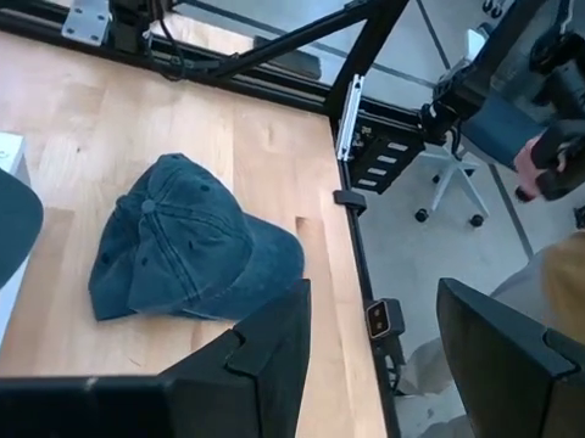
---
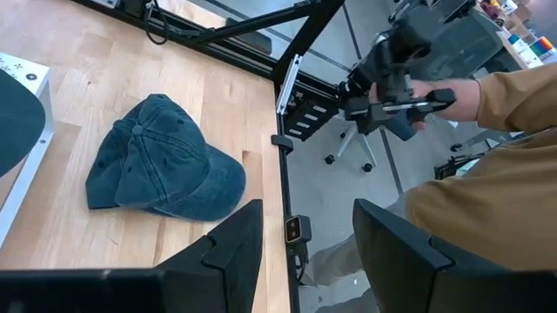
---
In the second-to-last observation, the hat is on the left.
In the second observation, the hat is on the left.
